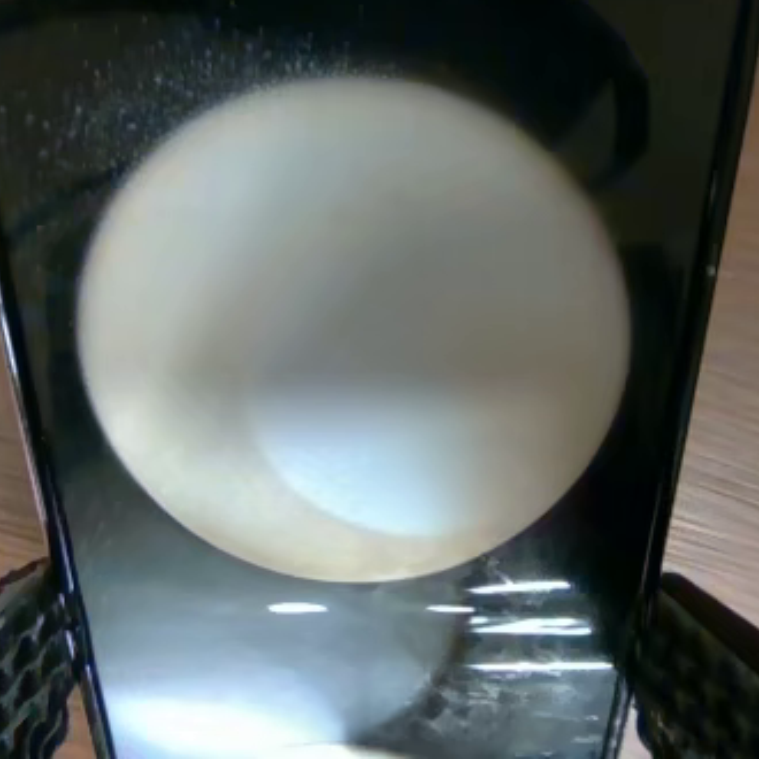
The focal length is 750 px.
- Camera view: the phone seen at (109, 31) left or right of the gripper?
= left
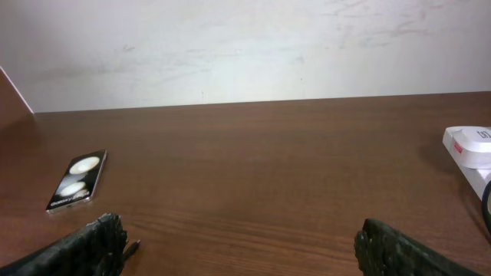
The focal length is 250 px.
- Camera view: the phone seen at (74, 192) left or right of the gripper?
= left
